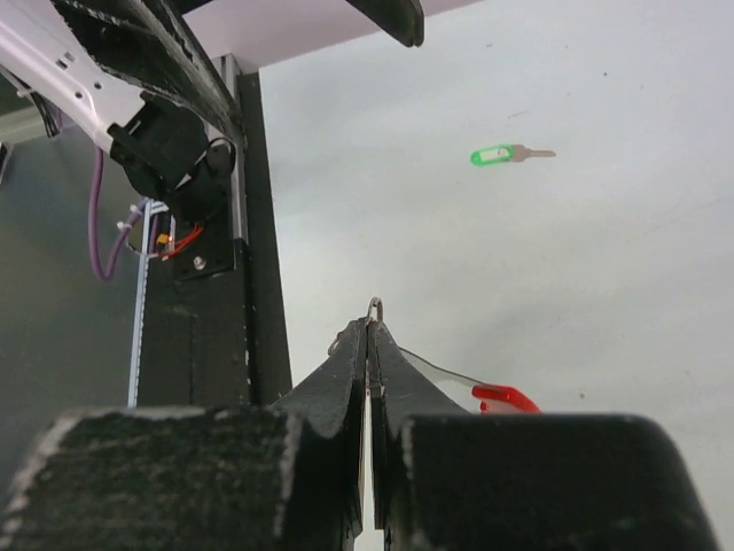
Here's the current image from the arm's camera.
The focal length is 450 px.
* **estimated 3D distance, the spot at pixel (348,233) to the green key at (501,154):** 20.1 cm
* **Distance (the spot at pixel (709,35), the spot at pixel (478,28)):** 28.4 cm
* **the spot at pixel (388,273) depth estimate:** 47.1 cm
* **nearer to lens (the spot at pixel (179,56) / the spot at pixel (478,28)):** The spot at pixel (179,56)
* **farther from viewpoint the green key at (501,154) vs the spot at pixel (287,388):** The green key at (501,154)
* **the spot at pixel (328,248) depth (from camera):** 50.2 cm
* **estimated depth of the spot at pixel (348,233):** 50.6 cm
